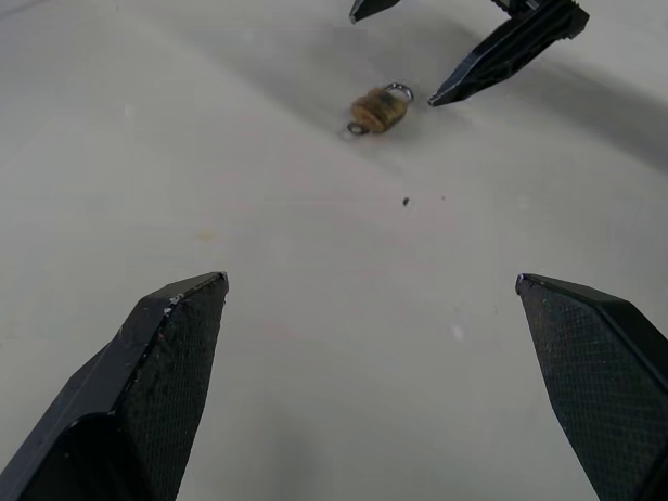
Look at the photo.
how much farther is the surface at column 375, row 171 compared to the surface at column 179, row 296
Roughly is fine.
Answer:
My estimate is 14 cm.
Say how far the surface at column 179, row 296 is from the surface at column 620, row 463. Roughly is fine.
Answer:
About 8 cm.
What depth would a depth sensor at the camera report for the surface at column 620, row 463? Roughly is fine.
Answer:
7 cm, roughly.
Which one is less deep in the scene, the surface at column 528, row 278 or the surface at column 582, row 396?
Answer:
The surface at column 582, row 396, by the look of it.
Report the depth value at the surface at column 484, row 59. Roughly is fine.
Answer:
I'd estimate 20 cm.
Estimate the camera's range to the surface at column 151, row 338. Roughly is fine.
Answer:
Close to 7 cm.
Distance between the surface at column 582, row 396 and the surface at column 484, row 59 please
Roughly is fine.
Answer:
Approximately 17 cm.
